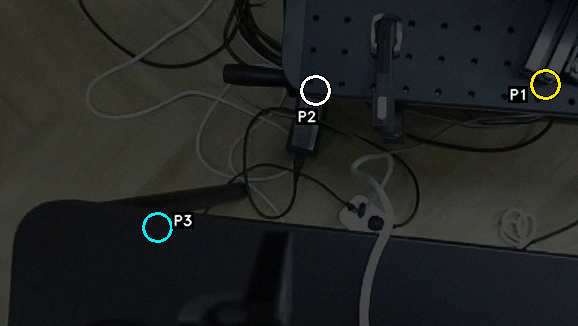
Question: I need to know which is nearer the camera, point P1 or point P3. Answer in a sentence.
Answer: Point P1 sits closer.

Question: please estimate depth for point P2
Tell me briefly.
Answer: Maybe 55.7 centimeters.

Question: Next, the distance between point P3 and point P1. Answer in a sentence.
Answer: My estimate is 38.6 centimeters.

